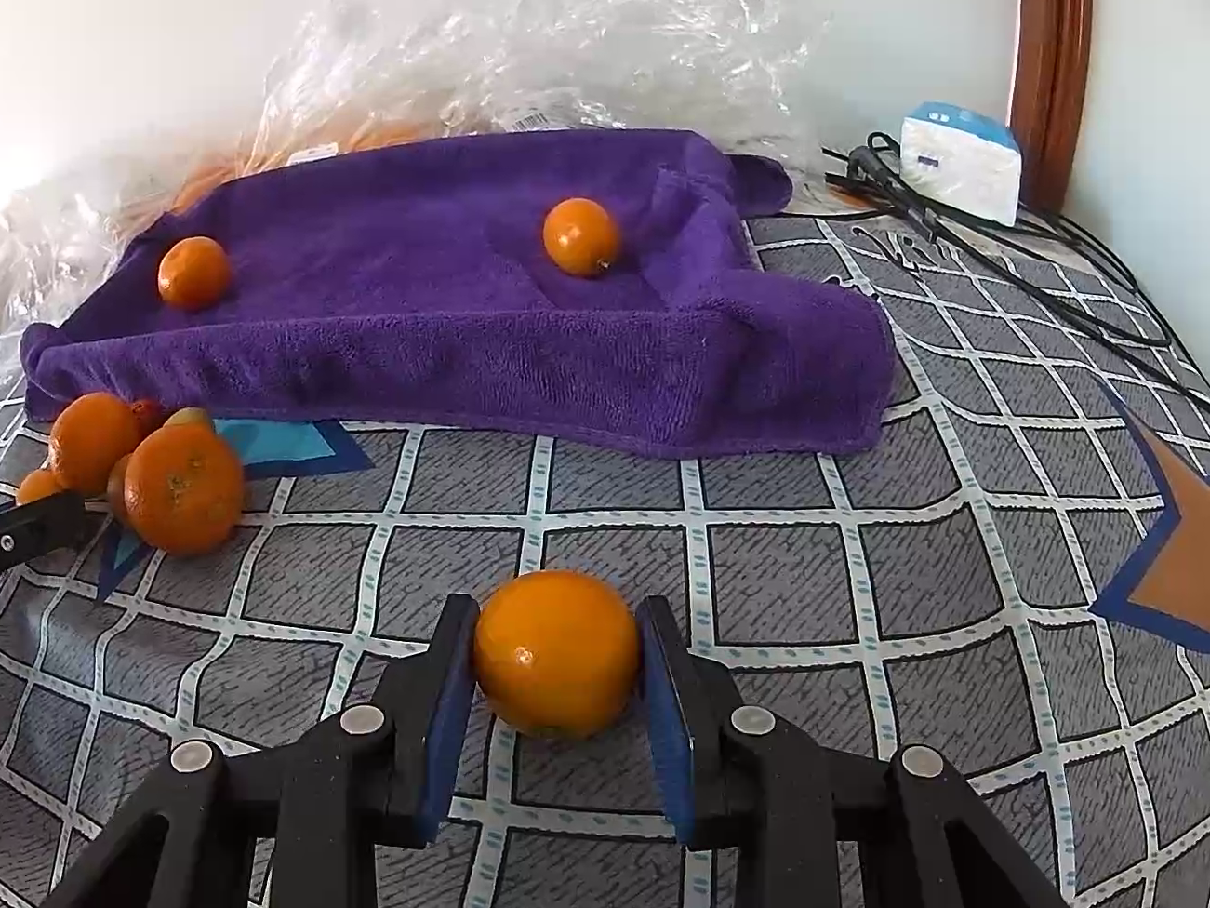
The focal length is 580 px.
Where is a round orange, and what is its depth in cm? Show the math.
Location: (553, 636)
Endpoints: (474, 643), (638, 661)
Size in the image = √((638 − 474)² + (661 − 643)²) = 165 px
Actual size ≈ 3.1 cm
Distance = focal length × actual size ÷ size in the image = 580 × 3.1 ÷ 165 = 10.9 cm
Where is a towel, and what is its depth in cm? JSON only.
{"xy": [398, 284], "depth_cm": 24.3}
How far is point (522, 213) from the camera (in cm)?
28.1
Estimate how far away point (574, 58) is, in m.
0.33
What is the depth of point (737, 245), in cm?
18.9
